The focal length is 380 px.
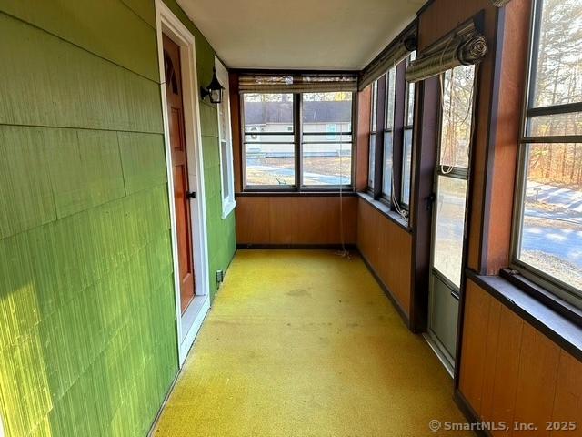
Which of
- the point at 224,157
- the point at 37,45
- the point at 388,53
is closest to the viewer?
the point at 37,45

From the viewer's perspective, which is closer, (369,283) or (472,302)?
(472,302)

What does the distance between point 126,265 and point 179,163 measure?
131 cm

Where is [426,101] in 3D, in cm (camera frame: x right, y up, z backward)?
(95, 82, -265)

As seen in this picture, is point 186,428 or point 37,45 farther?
point 186,428

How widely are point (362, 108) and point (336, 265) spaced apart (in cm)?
199

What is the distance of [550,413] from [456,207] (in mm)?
1237

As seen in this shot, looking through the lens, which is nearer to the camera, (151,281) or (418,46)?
(151,281)

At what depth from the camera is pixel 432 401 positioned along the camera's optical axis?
2131 mm

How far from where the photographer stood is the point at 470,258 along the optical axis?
194cm

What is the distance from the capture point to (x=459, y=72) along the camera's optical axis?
2.25 m

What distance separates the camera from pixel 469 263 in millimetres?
1951

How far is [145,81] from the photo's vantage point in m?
1.90

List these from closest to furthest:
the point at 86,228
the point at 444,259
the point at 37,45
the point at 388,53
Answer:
the point at 37,45 → the point at 86,228 → the point at 444,259 → the point at 388,53

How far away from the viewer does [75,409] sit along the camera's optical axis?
4.23 feet

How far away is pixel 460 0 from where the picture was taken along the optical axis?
6.64 feet

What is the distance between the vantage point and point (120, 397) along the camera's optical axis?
161 centimetres

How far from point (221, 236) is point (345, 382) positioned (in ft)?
7.07

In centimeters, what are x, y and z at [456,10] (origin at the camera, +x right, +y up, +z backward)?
(91, 113, -207)

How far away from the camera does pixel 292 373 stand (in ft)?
7.92

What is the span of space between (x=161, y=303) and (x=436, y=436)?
158cm

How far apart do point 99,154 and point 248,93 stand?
11.8 feet

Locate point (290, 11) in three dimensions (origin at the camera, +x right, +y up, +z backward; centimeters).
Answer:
(0, 143, -263)
